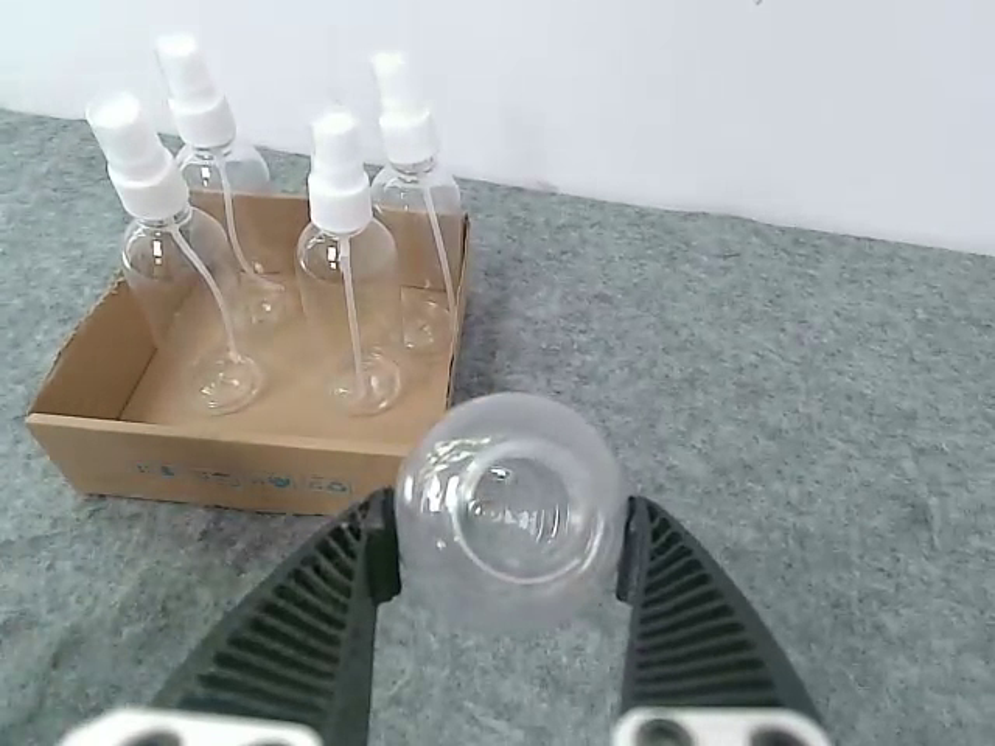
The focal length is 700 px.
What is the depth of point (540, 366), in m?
0.366
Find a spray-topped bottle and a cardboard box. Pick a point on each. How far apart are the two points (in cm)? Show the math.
Spray-topped bottle: at (215, 162), depth ~ 30.5 cm
Cardboard box: at (101, 379), depth ~ 31.0 cm
Gap in the image plane ~ 10.8 cm
Depth gap = 31.0 - 30.5 = 0.5 cm
Distance = sqrt(gap in the image plane**2 + depth gap**2) = sqrt(10.8**2 + 0.5**2) = 10.8 cm
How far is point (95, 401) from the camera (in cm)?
30.6
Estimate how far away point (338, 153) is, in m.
0.252
